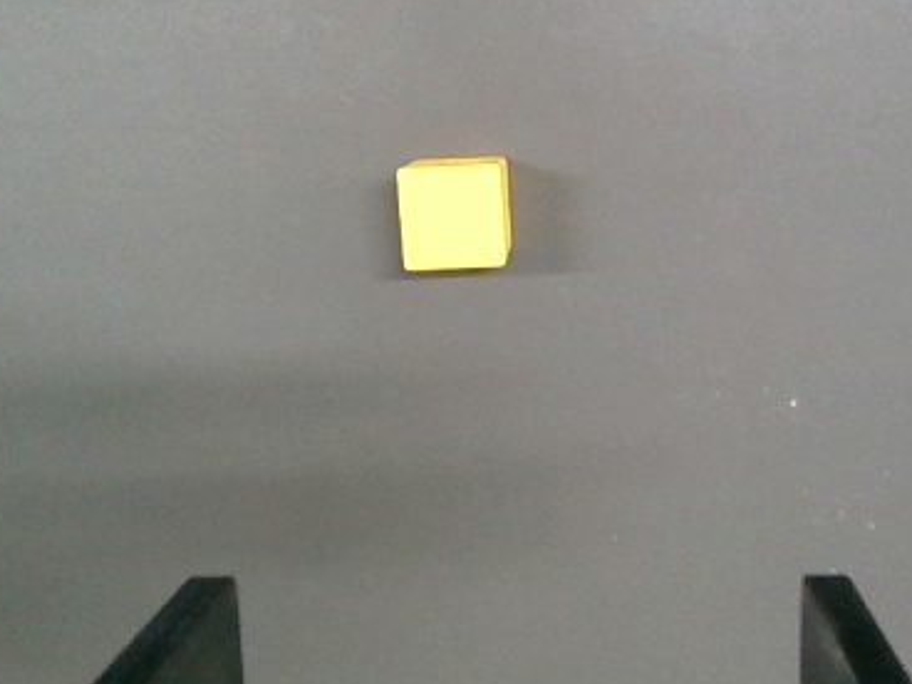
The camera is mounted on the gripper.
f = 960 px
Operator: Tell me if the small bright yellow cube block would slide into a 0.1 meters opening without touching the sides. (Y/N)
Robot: Y
